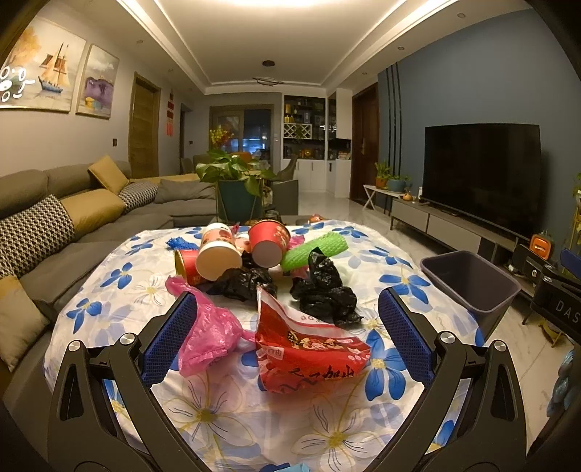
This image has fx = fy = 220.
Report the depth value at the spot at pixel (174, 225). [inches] ~62.1 inches.
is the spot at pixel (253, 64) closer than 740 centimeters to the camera Yes.
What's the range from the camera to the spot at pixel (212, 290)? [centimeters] ~34.8 centimeters.
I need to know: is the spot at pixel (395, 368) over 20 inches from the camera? No.
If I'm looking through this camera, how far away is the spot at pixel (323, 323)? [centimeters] ~24.8 centimeters.
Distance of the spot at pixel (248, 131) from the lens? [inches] ~187.8 inches.
